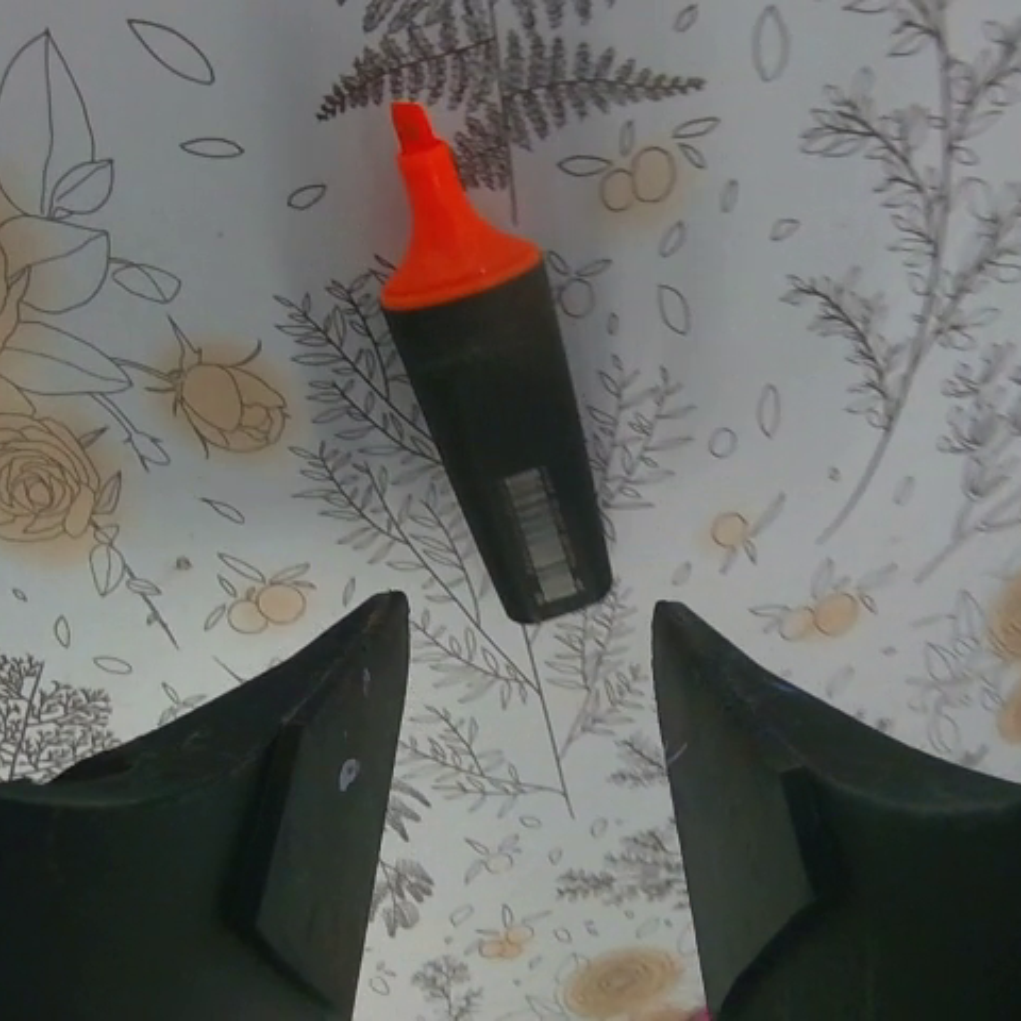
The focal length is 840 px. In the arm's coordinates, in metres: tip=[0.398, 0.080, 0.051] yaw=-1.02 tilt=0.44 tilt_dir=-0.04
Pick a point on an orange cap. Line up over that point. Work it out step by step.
Orange cap: pixel (458, 256)
Going straight down, the gripper lands at: (506, 569)
Gap right in the picture ≈ -0.008 m
Gap up in the picture ≈ 0.061 m
Picture right, in the arm's axes = (cos(yaw), sin(yaw)) = (cos(-1.02), sin(-1.02)) = (0.523, -0.852)
Picture up, in the arm's axes = (-sin(yaw), cos(yaw)) = (0.852, 0.523)
Move = gap right * picture right + gap up * picture up = -0.008 * (0.523, -0.852) + 0.061 * (0.852, 0.523) = (0.048, 0.039) m
Target = tip + move = (0.398, 0.080) + (0.048, 0.039) = (0.446, 0.119) m
Distance to move = sqrt(0.048^2 + 0.039^2) = 0.062 m
Lined up before the move (within 0.02 m)? 0.062 >= 0.02, so no
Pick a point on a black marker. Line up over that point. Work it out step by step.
Black marker: pixel (469, 303)
Going straight down, the gripper lands at: (506, 569)
Gap right in the picture ≈ -0.006 m
Gap up in the picture ≈ 0.054 m
Picture right, in the arm's axes = (cos(yaw), sin(yaw)) = (cos(-1.02), sin(-1.02)) = (0.523, -0.852)
Picture up, in the arm's axes = (-sin(yaw), cos(yaw)) = (0.852, 0.523)
Move = gap right * picture right + gap up * picture up = -0.006 * (0.523, -0.852) + 0.054 * (0.852, 0.523) = (0.043, 0.033) m
Target = tip + move = (0.398, 0.080) + (0.043, 0.033) = (0.441, 0.113) m
Distance to move = sqrt(0.043^2 + 0.033^2) = 0.054 m
Lined up before the move (within 0.02 m)? 0.054 >= 0.02, so no
